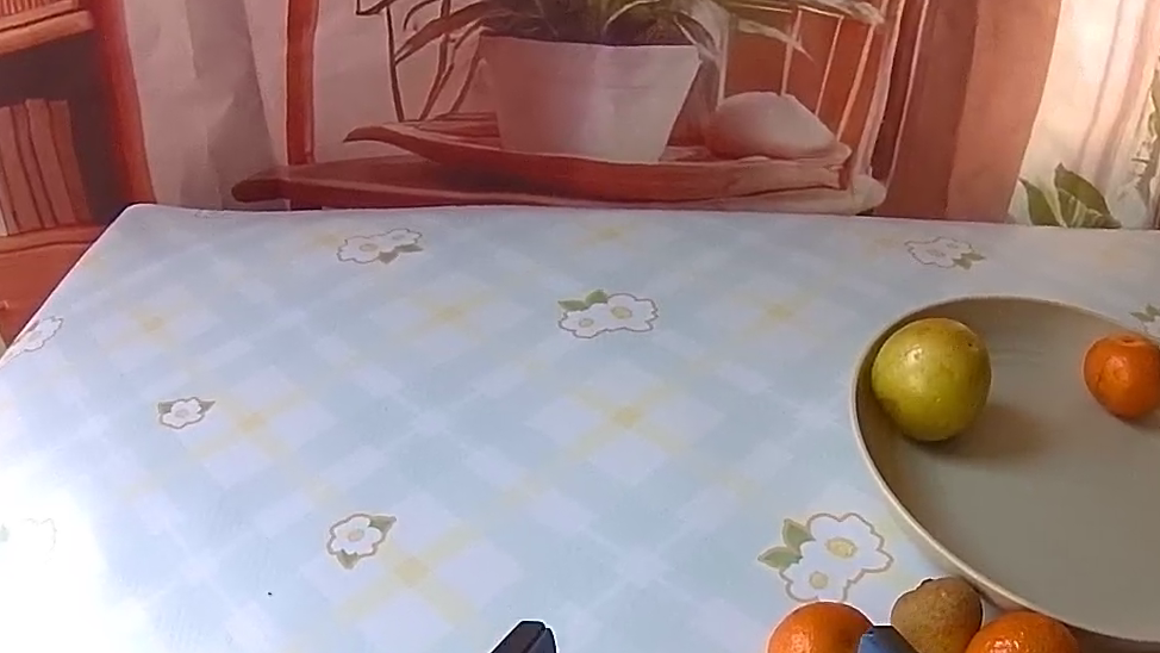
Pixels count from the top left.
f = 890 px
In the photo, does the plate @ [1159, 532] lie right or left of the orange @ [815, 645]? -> Right.
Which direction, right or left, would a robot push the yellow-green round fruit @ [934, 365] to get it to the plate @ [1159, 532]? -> Right.
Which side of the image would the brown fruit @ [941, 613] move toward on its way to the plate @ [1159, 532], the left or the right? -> Right.
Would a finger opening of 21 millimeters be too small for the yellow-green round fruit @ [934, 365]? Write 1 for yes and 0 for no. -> 1
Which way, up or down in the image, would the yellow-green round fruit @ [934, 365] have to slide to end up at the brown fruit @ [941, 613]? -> Down.
